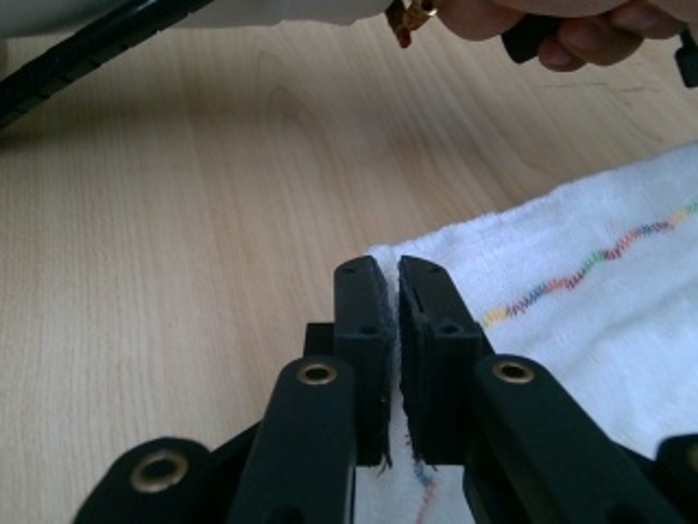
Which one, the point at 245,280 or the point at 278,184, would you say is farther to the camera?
the point at 278,184

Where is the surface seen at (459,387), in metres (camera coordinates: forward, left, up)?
(0.076, -0.018, -0.020)

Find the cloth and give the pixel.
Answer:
[640, 317]

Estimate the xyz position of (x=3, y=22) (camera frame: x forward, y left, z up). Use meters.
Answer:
(0.175, 0.129, 0.089)

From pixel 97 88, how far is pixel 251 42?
87mm

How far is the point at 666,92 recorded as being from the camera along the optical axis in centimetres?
32.5

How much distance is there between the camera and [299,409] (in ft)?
0.20

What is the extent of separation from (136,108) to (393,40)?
16.0 cm

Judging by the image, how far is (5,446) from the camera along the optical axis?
0.14m

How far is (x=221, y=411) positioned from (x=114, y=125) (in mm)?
137

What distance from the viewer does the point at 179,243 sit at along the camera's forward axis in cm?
18.3

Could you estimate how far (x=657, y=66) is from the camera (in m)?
0.34

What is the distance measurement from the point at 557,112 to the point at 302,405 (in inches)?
11.02

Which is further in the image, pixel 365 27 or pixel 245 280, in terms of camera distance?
pixel 365 27

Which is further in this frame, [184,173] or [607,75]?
[607,75]

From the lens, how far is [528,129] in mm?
269

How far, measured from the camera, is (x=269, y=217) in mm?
198

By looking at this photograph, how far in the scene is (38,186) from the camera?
0.18 meters
